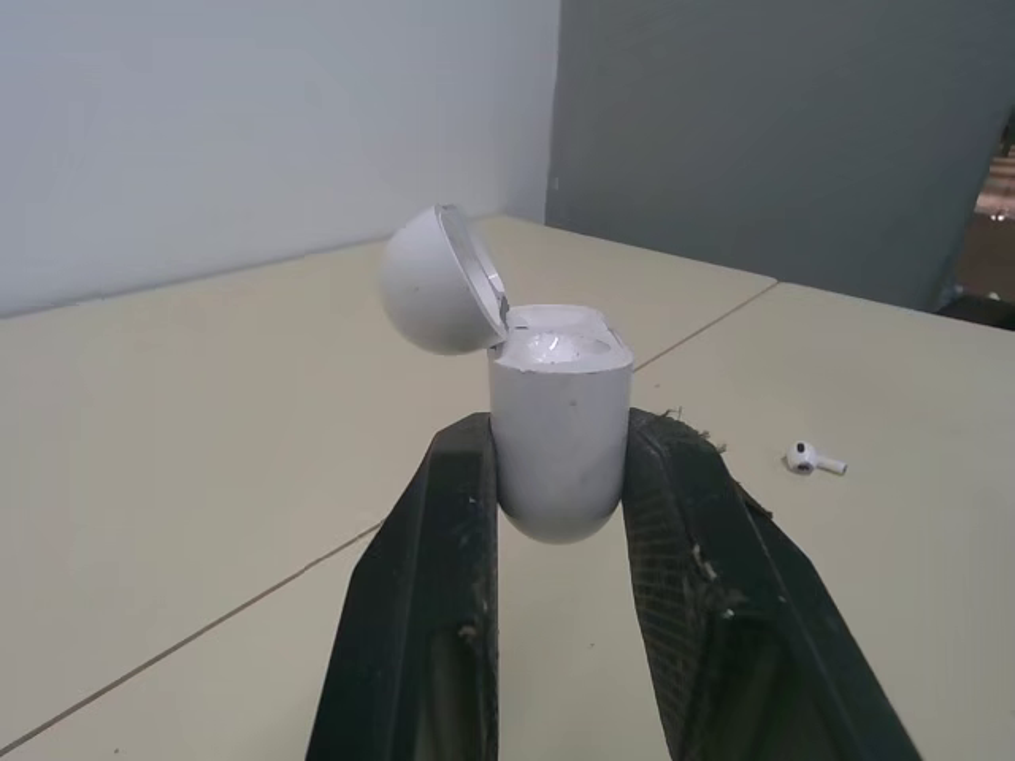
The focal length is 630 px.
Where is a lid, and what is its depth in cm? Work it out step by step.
Location: (441, 292)
Endpoints: (409, 223), (469, 351)
Apparent span = sqrt((469 - 409)^2 + (351 - 223)^2) = 141 px
Actual span: about 1.9 cm
Depth = focal length * actual span / apparent span = 630 * 1.9 / 141 = 8.5 cm
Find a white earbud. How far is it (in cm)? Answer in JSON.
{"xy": [801, 455], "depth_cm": 31.3}
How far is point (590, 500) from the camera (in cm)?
8.5
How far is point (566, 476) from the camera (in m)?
0.083
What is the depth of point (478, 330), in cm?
8.2
